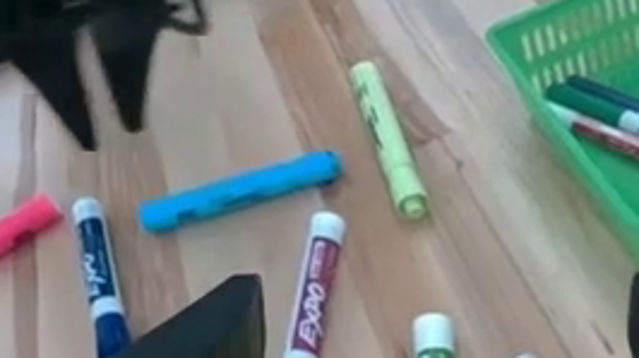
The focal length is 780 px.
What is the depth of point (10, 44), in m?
0.381
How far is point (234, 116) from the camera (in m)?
0.510
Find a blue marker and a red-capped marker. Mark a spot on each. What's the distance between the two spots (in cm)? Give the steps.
Blue marker: at (255, 186), depth ≈ 44.5 cm
Red-capped marker: at (325, 241), depth ≈ 40.3 cm
Difference across the image ≈ 5.0 cm
Depth difference = 44.5 - 40.3 = 4.2 cm
Straight-line distance = √(difference across the image² + depth difference²) = √(5.0² + 4.2²) = 6.5 cm
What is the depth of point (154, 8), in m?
0.419
